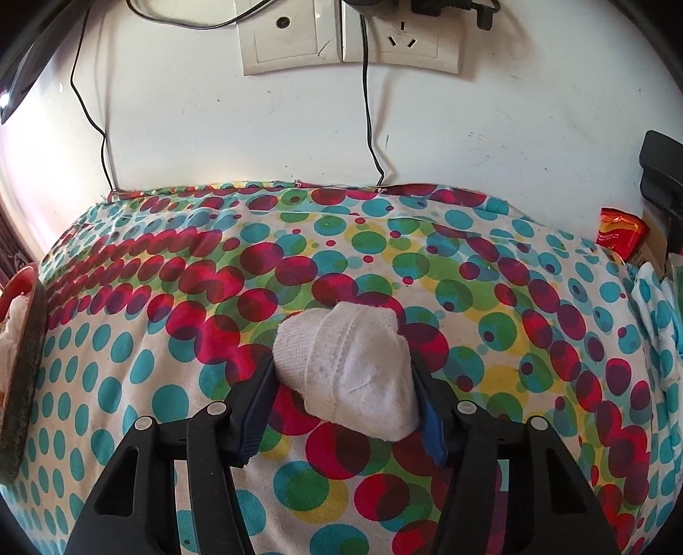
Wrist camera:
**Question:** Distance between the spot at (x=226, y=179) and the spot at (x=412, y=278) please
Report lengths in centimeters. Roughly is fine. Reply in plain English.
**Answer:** Straight-line distance, the spot at (x=226, y=179) to the spot at (x=412, y=278): 23 centimeters.

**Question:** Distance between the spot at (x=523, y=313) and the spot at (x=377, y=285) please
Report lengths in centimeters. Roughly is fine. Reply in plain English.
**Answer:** Straight-line distance, the spot at (x=523, y=313) to the spot at (x=377, y=285): 10 centimeters.

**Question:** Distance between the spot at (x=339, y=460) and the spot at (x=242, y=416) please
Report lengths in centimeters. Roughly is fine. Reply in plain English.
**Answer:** Straight-line distance, the spot at (x=339, y=460) to the spot at (x=242, y=416): 5 centimeters.

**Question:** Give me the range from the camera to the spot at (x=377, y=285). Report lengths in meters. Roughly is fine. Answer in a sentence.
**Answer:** The estimated depth of the spot at (x=377, y=285) from the camera is 0.16 meters.

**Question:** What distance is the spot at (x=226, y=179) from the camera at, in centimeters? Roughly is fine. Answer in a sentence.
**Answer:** From the lens, the spot at (x=226, y=179) is about 25 centimeters away.

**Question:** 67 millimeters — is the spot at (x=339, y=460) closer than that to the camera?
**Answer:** no

